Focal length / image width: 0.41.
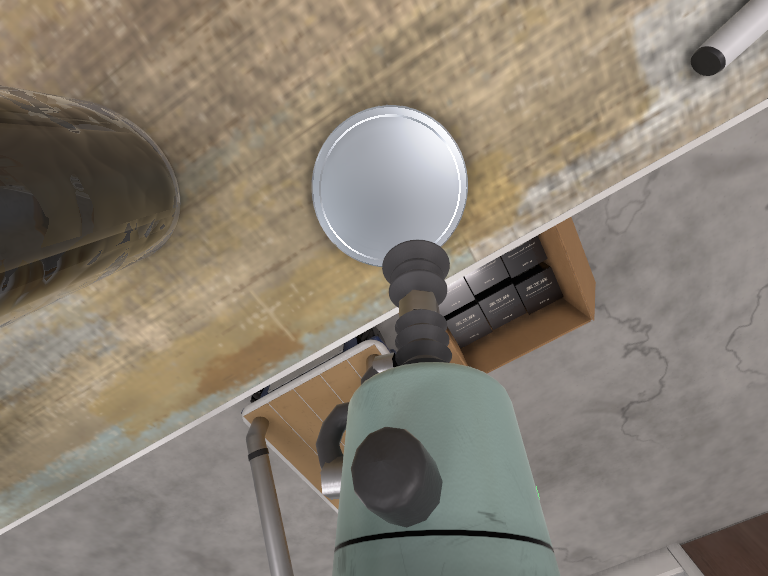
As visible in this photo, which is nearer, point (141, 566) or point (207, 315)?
point (207, 315)

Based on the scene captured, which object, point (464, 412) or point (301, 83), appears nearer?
point (464, 412)

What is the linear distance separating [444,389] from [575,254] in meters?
0.847

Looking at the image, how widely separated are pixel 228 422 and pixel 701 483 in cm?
202.5

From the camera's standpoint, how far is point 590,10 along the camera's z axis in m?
0.174

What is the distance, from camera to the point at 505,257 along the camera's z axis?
0.841m

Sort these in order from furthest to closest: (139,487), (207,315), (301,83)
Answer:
(139,487) > (207,315) > (301,83)

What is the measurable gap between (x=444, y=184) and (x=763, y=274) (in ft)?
4.968

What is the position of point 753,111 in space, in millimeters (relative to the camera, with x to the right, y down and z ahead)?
(216, -103, 196)

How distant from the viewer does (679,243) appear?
41.04 inches

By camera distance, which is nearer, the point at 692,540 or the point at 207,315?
the point at 207,315

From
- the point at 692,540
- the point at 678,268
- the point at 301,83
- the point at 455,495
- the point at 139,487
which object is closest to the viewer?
the point at 455,495

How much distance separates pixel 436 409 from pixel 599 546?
7.337 ft

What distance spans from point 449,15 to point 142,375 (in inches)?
11.83

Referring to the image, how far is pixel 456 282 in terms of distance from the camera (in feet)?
2.823

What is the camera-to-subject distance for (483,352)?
2.995 ft

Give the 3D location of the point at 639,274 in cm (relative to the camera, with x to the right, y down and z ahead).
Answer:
(82.2, -4.3, 107.6)

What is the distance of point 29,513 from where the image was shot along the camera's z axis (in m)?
0.290

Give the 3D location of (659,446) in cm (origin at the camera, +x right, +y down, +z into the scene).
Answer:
(113.6, 65.3, 137.9)

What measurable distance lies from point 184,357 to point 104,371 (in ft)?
0.194

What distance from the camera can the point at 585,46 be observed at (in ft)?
0.589

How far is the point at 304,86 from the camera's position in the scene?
18.0 cm

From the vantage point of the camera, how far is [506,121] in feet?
0.628
